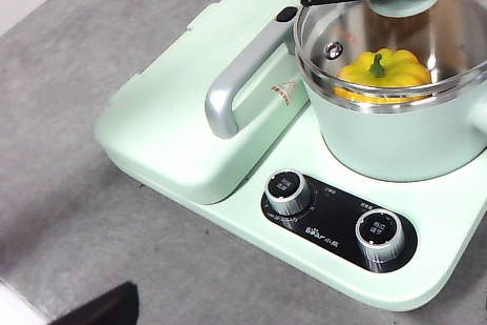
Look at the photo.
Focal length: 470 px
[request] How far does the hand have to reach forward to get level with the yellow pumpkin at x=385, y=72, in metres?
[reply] ~0.276m.
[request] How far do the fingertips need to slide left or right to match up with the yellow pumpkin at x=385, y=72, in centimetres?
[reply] Right: 5.8cm.
